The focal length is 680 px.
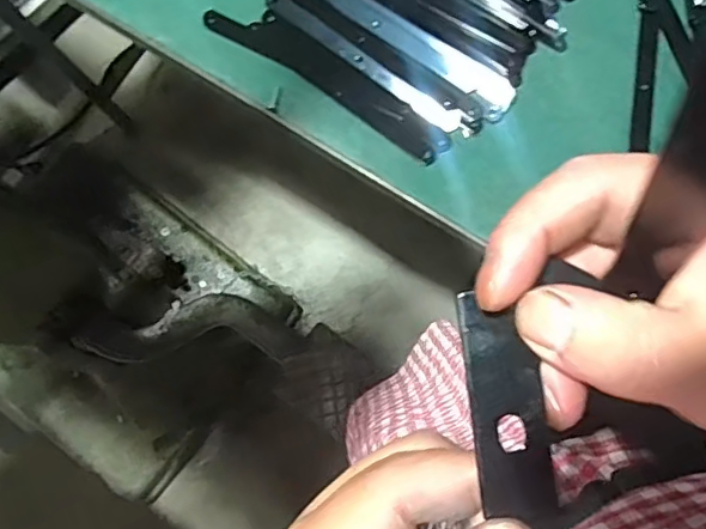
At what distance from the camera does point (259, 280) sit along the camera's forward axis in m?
1.181

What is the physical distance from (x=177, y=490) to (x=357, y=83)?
854 mm

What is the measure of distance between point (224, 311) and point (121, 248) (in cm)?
17.9

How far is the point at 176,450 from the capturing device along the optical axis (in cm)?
115.7

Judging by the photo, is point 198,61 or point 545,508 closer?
point 545,508

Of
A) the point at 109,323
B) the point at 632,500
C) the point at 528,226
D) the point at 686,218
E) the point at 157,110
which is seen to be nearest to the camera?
the point at 528,226

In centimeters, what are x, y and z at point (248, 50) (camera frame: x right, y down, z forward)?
(-8.9, -18.4, 59.7)

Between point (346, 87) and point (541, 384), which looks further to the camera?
point (346, 87)

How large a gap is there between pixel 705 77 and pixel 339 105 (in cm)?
31.7

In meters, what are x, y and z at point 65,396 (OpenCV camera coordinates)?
(-0.449, 0.208, 1.124)

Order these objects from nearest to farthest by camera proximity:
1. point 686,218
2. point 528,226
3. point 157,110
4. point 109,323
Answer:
point 528,226
point 686,218
point 109,323
point 157,110

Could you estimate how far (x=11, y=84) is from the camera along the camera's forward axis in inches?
51.22

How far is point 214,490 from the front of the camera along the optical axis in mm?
1202

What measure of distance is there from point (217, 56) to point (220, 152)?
2.245ft

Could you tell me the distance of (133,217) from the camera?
3.852 feet

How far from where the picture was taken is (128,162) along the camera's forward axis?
1302 millimetres

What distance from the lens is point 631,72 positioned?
0.567m

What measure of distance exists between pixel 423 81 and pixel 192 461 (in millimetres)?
844

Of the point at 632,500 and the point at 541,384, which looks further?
the point at 632,500

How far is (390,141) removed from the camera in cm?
57.7

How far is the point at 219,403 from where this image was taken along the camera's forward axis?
3.918 ft

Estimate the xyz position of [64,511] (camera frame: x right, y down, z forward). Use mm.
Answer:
(-522, 451, 1304)

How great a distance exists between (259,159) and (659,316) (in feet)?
3.748
